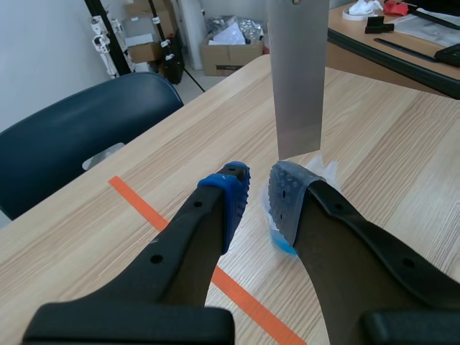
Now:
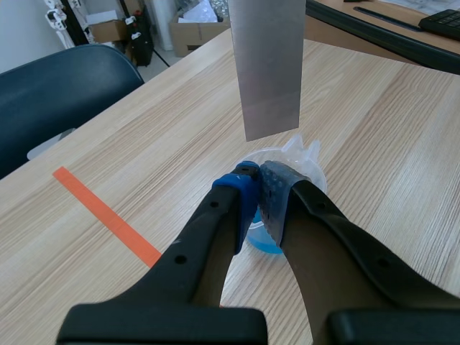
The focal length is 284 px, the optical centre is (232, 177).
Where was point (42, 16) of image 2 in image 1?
[89, 41]
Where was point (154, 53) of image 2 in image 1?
[184, 72]
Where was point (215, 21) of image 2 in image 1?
[243, 43]
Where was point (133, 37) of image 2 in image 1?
[167, 58]
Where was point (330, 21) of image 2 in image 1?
[352, 50]
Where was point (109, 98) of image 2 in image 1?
[153, 117]
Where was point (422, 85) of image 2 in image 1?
[436, 112]
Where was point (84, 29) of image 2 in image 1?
[123, 51]
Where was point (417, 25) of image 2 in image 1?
[433, 56]
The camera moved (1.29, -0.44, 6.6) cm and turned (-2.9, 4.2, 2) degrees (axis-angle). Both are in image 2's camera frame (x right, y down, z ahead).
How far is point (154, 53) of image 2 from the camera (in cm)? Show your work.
Match in image 1: (184, 72)
Lens distortion: small
Without the rotation = (184, 72) rotated by (2.9, -4.2, -2) degrees = (157, 56)
Parallax in x = 157 - 154 = 3 px, too small to triangulate
Depth by eye ≈ 218.1 cm
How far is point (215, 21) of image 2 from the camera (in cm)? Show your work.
Match in image 1: (243, 43)
Lens distortion: small
Without the rotation = (243, 43) rotated by (2.9, -4.2, -2) degrees = (217, 25)
Parallax in y = 25 - 21 = 4 px, too small to triangulate
Depth by eye ≈ 194.4 cm
